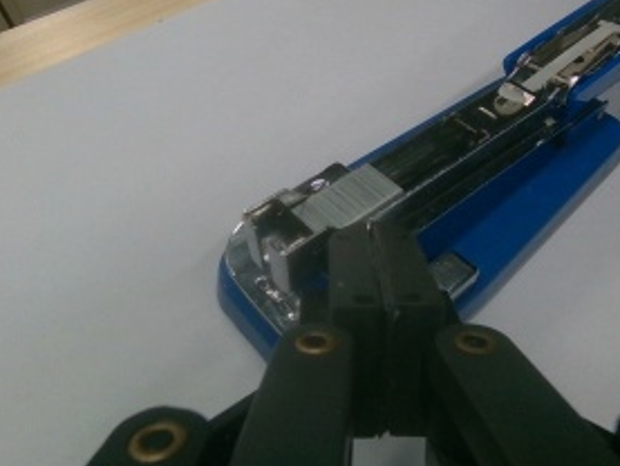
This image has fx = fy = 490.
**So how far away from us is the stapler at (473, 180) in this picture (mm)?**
approx. 124 millimeters

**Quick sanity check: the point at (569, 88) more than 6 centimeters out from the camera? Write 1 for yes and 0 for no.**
1

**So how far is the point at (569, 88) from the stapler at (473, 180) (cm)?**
approx. 4.3 centimeters

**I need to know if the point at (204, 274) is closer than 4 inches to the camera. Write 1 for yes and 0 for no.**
0

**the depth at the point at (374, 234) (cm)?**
approx. 9.0 centimeters

